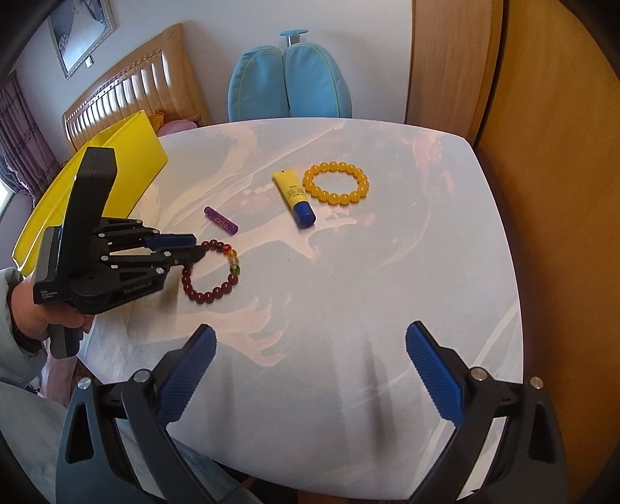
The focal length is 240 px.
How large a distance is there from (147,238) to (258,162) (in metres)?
0.190

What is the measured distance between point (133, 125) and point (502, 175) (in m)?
0.589

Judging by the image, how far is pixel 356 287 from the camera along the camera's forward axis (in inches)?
8.01

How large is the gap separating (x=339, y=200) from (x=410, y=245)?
0.091 m

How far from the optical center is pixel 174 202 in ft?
0.972

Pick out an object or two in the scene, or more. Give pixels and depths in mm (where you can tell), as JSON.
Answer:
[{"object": "bracelet", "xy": [217, 291]}, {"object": "blue chair", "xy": [291, 81], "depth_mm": 641}, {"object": "yellow bin", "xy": [137, 160], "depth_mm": 291}]

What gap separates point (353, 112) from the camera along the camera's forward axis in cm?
102.1

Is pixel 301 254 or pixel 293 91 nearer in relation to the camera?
pixel 301 254

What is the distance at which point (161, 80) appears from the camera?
81.0 cm

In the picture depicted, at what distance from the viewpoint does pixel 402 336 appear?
0.577 ft

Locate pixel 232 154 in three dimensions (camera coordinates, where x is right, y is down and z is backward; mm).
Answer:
(-129, -165, -339)

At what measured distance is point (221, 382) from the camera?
0.555ft

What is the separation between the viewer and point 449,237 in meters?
0.219

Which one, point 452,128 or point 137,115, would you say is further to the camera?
point 452,128

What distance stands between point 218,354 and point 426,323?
0.590ft

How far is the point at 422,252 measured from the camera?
0.214 metres

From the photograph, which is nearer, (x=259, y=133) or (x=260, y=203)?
(x=260, y=203)

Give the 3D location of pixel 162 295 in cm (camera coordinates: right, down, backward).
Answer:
(-16.4, 4.1, -21.8)
